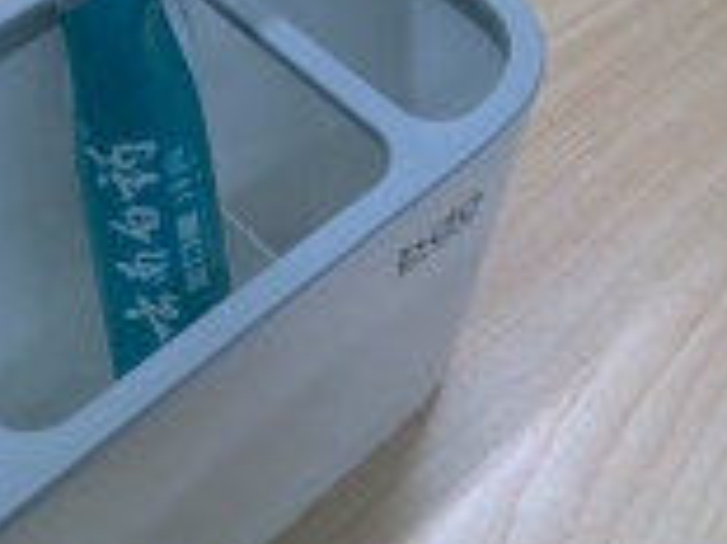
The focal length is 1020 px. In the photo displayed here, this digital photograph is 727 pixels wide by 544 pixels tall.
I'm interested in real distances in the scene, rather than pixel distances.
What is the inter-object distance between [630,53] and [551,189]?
0.062 meters

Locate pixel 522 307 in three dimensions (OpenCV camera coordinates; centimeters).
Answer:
(4.2, 0.9, 27.2)

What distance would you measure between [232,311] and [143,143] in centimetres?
3.8

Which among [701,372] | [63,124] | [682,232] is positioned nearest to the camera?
[63,124]

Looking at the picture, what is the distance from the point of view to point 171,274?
185 mm

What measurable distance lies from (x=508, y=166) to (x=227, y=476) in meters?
0.072

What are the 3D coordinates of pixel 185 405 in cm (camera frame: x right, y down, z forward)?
(-2.5, 1.8, 13.8)

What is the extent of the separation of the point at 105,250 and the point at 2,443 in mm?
59

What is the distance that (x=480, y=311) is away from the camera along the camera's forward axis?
10.64 inches

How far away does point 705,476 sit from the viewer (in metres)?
0.249

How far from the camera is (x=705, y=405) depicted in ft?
0.852

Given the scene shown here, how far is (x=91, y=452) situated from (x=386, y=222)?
0.053 metres

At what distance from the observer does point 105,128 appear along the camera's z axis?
156mm

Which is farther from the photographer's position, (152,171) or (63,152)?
(63,152)

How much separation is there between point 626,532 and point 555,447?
2.5 cm

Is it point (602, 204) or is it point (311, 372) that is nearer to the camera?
point (311, 372)

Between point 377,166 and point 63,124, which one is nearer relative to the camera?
point 377,166

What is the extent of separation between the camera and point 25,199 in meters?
0.194

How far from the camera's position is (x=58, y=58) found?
0.179 meters

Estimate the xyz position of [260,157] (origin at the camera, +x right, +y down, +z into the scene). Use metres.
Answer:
(-0.020, -0.023, 0.199)

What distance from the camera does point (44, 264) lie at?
21.2 cm

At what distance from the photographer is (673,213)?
0.956 feet

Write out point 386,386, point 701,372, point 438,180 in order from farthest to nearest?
point 701,372
point 386,386
point 438,180
